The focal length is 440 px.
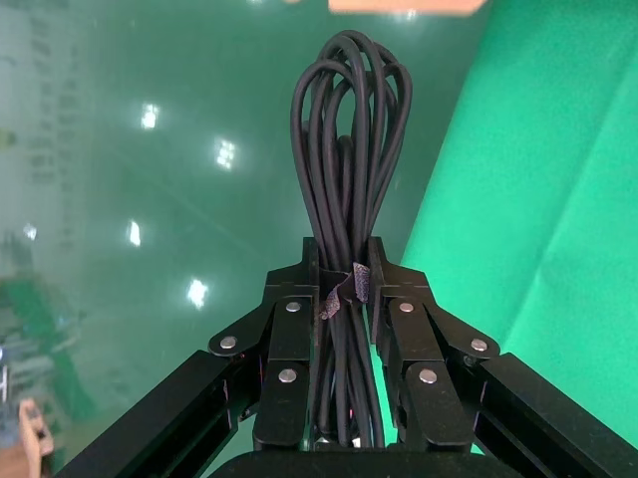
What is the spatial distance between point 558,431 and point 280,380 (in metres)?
0.056

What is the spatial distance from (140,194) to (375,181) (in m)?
0.678

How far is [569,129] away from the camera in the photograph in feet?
1.046

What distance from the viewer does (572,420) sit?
84 millimetres

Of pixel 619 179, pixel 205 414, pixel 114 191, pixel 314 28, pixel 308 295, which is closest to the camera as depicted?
pixel 205 414

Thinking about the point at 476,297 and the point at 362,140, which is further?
the point at 476,297

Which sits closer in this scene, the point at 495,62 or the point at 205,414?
the point at 205,414

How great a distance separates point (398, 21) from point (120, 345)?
794mm

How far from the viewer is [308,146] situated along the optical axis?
158 mm

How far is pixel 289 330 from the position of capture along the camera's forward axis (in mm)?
111

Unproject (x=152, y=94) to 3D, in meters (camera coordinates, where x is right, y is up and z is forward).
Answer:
(-0.264, 0.229, 0.685)

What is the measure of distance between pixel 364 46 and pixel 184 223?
0.565 metres

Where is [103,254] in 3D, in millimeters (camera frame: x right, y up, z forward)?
(-438, -32, 876)

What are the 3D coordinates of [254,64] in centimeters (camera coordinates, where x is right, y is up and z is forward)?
(-7.8, 21.1, 52.5)

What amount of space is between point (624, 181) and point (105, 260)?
0.869 m

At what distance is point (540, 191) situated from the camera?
33.6cm

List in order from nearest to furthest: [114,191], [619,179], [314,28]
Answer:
1. [619,179]
2. [314,28]
3. [114,191]

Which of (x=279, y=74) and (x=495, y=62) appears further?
(x=279, y=74)

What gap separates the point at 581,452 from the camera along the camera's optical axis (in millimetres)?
78

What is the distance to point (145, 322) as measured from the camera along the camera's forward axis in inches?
31.14

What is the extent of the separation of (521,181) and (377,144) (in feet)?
0.778

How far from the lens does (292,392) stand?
0.296ft

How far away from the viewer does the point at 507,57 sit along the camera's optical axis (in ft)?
1.118
